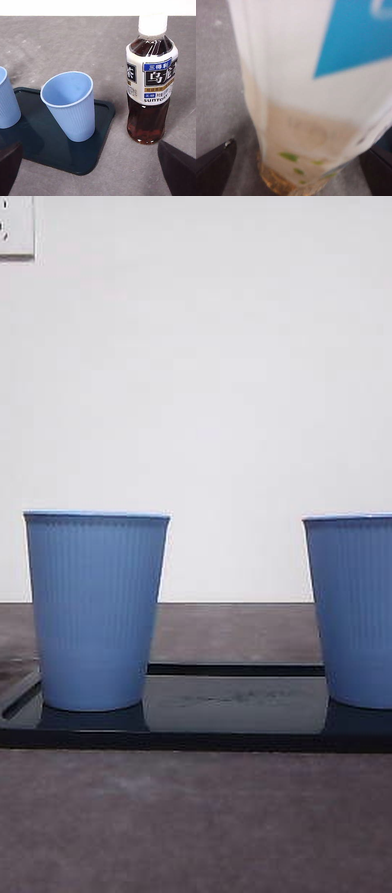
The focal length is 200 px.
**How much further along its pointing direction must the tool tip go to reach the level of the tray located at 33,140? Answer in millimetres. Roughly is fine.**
approx. 219 mm

